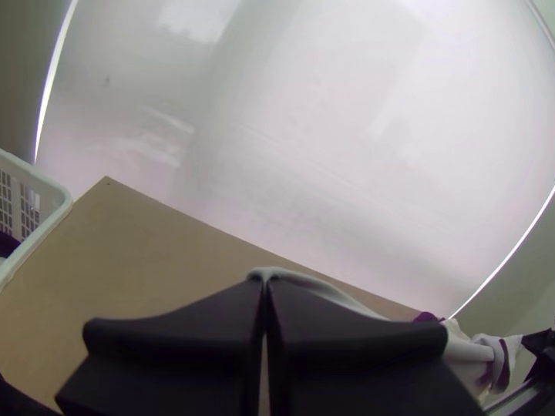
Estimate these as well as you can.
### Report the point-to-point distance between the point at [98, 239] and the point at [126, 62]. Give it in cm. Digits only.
45.2

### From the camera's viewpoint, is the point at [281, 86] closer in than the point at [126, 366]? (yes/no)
no

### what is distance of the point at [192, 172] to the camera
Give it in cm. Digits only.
67.1

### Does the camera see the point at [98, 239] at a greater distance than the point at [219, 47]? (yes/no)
no

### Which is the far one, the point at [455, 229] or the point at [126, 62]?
point at [455, 229]

